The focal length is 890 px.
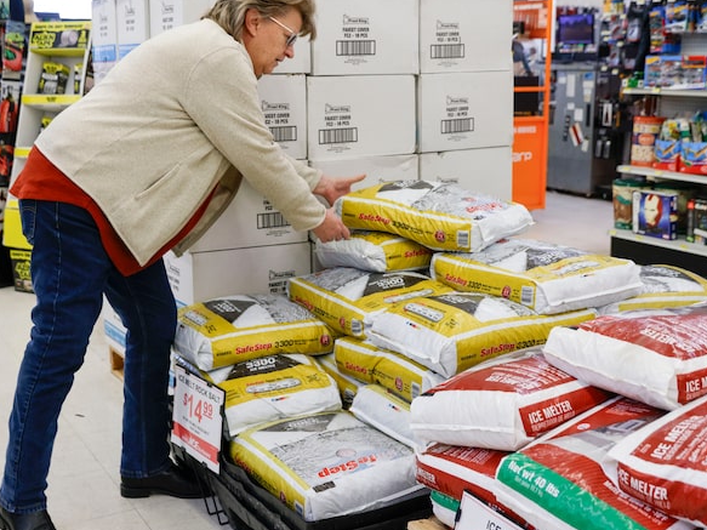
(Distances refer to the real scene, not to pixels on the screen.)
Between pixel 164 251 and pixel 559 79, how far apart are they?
7.65 meters

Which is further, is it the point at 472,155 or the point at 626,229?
the point at 626,229

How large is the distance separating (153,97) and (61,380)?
77 cm

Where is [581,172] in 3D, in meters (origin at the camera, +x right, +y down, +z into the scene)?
(2.32, -0.94, 9.07)

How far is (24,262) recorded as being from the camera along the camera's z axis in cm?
542

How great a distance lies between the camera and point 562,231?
7.11 meters

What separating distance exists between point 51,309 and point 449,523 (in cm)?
113

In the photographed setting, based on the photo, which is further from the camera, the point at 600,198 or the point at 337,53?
the point at 600,198

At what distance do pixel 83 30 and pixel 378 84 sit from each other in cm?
264

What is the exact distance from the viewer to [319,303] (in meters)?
2.80

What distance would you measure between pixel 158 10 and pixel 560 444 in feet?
6.56

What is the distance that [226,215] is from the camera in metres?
2.92

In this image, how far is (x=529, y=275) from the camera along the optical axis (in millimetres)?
2437

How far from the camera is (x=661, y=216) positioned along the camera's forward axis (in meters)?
5.63

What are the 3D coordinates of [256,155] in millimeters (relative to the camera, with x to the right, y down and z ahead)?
(-251, -283, 2318)

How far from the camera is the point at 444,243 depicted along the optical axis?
2.67 metres

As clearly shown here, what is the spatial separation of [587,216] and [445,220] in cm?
550

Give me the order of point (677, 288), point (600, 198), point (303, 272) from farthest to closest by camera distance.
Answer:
point (600, 198), point (303, 272), point (677, 288)

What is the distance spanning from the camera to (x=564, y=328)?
188 cm

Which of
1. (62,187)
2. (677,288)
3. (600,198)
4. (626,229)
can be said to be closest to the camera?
(62,187)

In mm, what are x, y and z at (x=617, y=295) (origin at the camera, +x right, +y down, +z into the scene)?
(738, 84, 2490)

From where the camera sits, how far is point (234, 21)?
2.34 metres
